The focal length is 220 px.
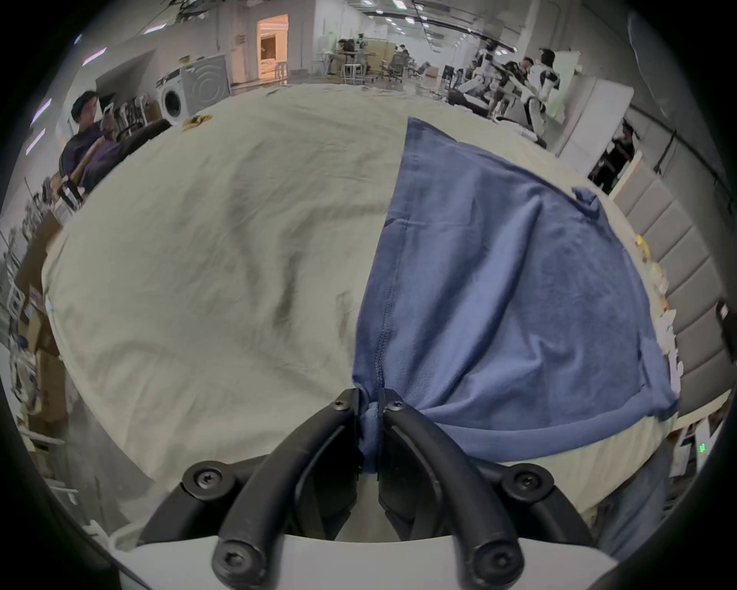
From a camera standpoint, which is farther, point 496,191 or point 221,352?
point 496,191

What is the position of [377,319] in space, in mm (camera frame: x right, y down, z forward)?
(6, 15, 140)

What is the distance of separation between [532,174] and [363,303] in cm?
43.9

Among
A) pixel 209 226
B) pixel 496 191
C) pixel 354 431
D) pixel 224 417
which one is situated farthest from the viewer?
pixel 496 191

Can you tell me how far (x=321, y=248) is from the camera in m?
0.17

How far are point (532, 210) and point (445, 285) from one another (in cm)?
21.3

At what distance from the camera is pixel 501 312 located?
15.2 centimetres

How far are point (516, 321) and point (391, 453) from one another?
146mm

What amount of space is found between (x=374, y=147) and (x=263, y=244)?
225 mm

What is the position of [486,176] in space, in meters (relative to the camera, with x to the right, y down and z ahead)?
(0.160, -0.163, 0.240)

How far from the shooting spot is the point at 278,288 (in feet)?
0.48

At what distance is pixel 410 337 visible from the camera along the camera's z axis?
0.13 m

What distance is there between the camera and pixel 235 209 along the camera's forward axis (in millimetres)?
181

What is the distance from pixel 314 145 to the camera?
0.26 metres

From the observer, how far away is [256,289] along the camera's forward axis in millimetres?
143

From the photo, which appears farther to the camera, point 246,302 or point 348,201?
point 348,201

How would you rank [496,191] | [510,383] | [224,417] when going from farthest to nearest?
1. [496,191]
2. [510,383]
3. [224,417]

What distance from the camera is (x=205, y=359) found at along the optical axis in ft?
0.38

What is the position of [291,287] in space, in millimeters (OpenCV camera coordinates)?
(-55, -6, 148)

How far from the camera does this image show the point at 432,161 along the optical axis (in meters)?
0.25

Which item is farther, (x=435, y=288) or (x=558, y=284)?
(x=558, y=284)

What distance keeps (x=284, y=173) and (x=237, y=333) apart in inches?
7.46
